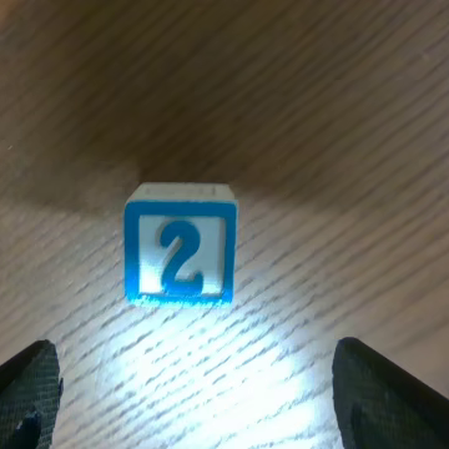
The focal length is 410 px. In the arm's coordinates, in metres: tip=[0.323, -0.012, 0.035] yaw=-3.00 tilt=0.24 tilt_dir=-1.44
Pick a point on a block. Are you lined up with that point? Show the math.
Block: pixel (182, 216)
Spot straight below the gripper: (191, 296)
Offset right in the picture ~ -0.002 m
Offset up in the picture ~ 0.034 m
Picture right, in the arm's axes = (cos(yaw), sin(yaw)) = (cos(-3.00), sin(-3.00)) = (-0.990, -0.141)
Picture up, in the arm's axes = (-sin(yaw), cos(yaw)) = (0.141, -0.990)
Move = offset right * picture right + offset up * picture up = -0.002 * (-0.990, -0.141) + 0.034 * (0.141, -0.990) = (0.007, -0.033) m
Goal = tip + move = (0.323, -0.012) + (0.007, -0.033) = (0.330, -0.045) m
Distance to move = sqrt(0.007**2 + (-0.033)**2) = 0.034 m
Lined up (within 0.02 m)? 0.034 >= 0.02, so no
